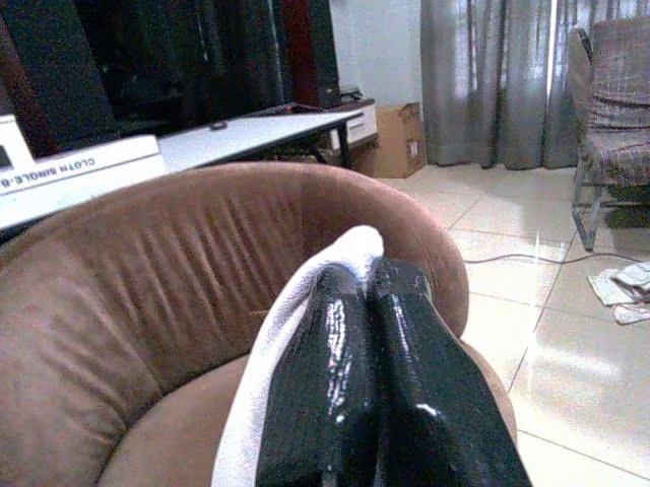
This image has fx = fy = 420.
Q1. What's the camera's distance to point (567, 450)?
(A) 53.3cm (B) 92.7cm
A1. (B) 92.7cm

Q2. If you measured straight from point (612, 318) to point (327, 215) with a ruler, what would you get?
(A) 75.3cm (B) 105.5cm
A2. (B) 105.5cm

Q3. What is the distance between the camera and point (327, 215)?
(A) 81.1cm (B) 266.5cm (C) 179.2cm (D) 120.5cm
A3. (A) 81.1cm

Q4. Tell me the distance from the viewpoint to point (612, 318).
(A) 129.3cm (B) 260.1cm
A4. (A) 129.3cm

Q5. I'm wondering how far point (205, 264) is from point (287, 174).
(A) 24.7cm (B) 15.6cm
A5. (A) 24.7cm

Q6. What distance is point (205, 264) from the camera at?
(A) 16.3cm (B) 78.1cm (C) 35.7cm (D) 7.5cm
A6. (B) 78.1cm

